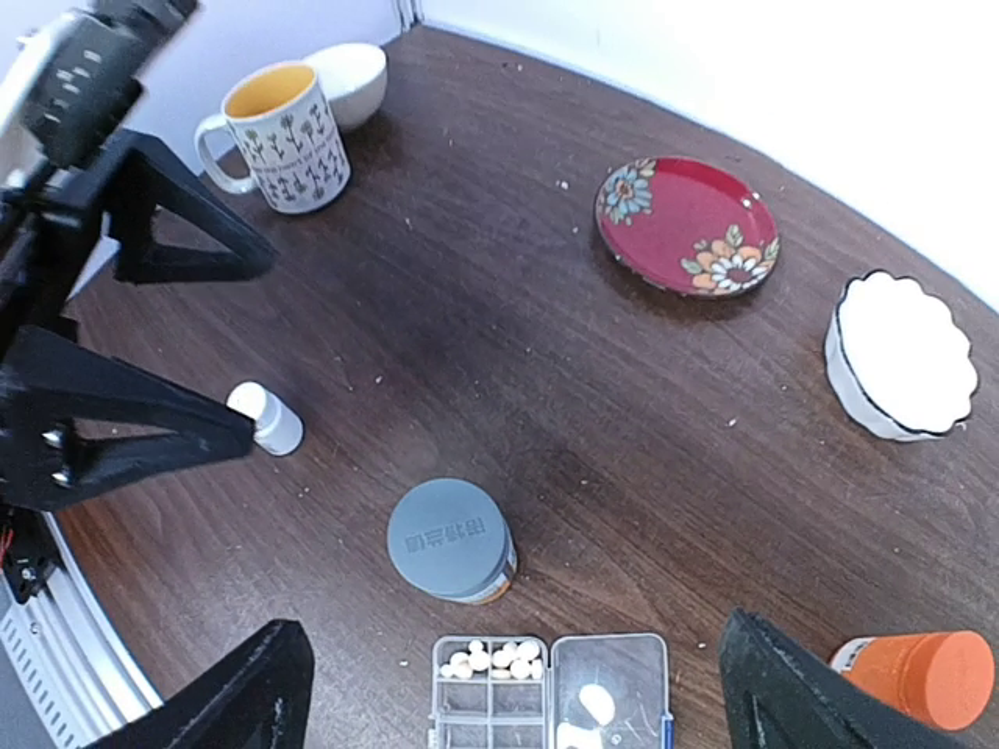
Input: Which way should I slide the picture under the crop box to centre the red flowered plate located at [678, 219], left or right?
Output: Left.
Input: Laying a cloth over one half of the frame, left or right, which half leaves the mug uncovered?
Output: Right.
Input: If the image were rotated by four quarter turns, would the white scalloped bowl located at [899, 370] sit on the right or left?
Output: Right.
